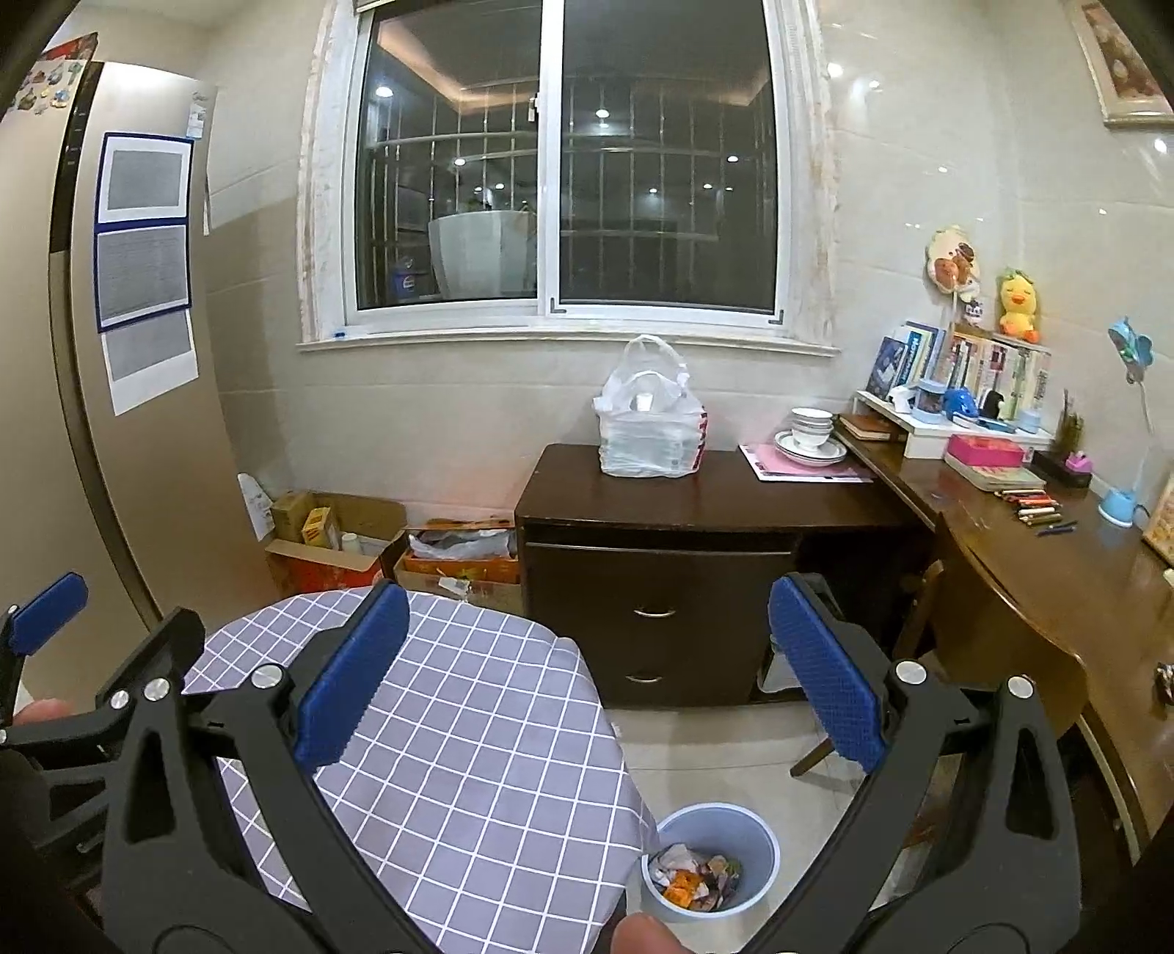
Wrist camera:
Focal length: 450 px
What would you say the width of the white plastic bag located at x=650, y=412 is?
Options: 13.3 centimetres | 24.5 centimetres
24.5 centimetres
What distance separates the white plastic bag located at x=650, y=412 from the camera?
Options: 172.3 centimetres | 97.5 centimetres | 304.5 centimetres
97.5 centimetres
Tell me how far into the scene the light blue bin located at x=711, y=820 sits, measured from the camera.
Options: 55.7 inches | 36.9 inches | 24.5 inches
24.5 inches
